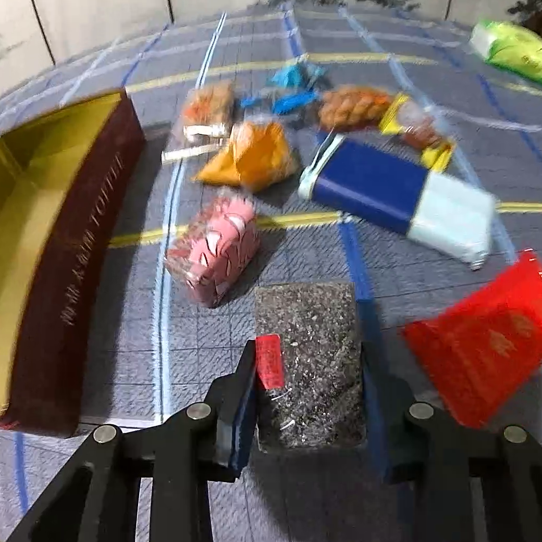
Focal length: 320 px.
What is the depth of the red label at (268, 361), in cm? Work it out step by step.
Actual size: about 1.8 cm
Edge pixels: (266, 335), (271, 389)
Size in the image = sqrt((271 - 266)^2 + (389 - 335)^2) = 54 px
Distance = focal length * actual size / size in the image = 320 * 1.8 / 54 = 10.7 cm
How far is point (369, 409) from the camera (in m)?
0.089
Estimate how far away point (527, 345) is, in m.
0.134
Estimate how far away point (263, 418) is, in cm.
9.6
